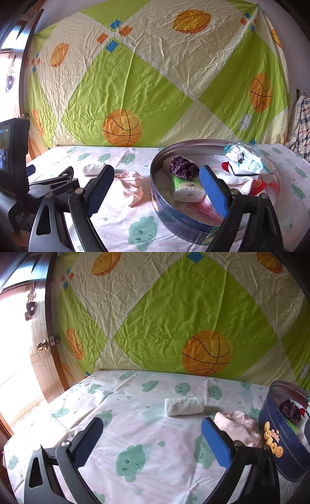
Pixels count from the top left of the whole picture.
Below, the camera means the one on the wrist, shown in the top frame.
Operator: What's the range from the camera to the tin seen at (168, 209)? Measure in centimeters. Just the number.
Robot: 12
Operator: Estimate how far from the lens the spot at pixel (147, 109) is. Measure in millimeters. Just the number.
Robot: 366
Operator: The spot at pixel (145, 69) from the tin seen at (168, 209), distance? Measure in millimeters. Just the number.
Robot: 351
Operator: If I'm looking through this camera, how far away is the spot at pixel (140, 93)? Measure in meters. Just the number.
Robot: 0.35
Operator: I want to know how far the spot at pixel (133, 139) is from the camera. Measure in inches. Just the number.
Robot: 17
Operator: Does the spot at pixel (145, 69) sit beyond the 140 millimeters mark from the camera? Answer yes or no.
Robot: yes
